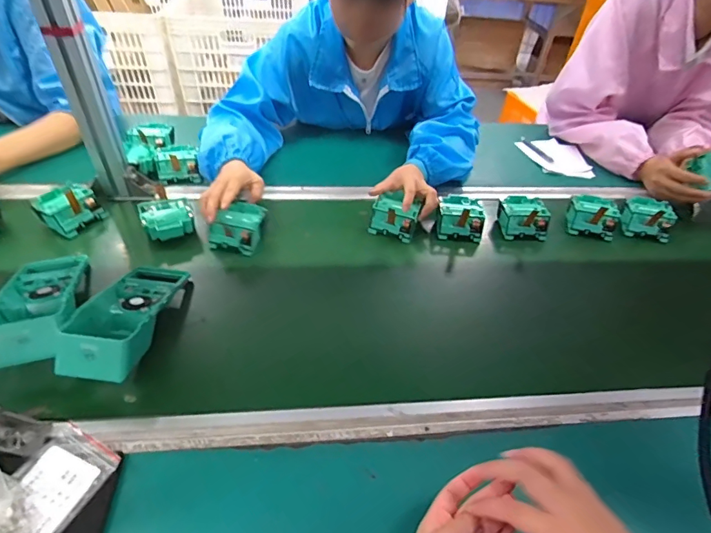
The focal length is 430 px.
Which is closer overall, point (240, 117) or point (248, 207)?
point (248, 207)

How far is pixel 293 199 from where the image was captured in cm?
74.2

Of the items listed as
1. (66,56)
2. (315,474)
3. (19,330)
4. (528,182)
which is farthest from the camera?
(528,182)

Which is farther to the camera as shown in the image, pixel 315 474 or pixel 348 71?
pixel 348 71

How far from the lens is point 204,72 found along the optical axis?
1.447m

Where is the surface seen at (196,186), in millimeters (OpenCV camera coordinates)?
(-288, -146, 772)

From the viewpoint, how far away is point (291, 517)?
404 millimetres

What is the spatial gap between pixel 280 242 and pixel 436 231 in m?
0.257

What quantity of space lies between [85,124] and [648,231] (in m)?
0.916

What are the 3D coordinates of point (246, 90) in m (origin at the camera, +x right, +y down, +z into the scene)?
(-0.212, -0.340, 0.825)

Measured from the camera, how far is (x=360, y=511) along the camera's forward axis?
1.338 ft

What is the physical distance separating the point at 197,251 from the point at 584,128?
2.640ft

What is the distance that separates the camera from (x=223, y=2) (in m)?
1.789

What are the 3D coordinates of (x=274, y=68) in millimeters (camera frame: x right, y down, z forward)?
(-159, -388, 836)

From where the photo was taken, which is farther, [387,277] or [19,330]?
[387,277]

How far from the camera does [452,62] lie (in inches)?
33.17

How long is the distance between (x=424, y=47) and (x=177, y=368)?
719 mm

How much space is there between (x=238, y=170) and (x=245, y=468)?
1.497 ft

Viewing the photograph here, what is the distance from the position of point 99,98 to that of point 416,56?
0.557m

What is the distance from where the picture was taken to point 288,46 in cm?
81.9

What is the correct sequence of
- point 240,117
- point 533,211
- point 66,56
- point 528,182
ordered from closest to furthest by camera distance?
point 66,56 → point 533,211 → point 240,117 → point 528,182

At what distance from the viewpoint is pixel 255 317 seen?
66.3 centimetres

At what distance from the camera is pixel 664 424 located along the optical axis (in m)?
0.473
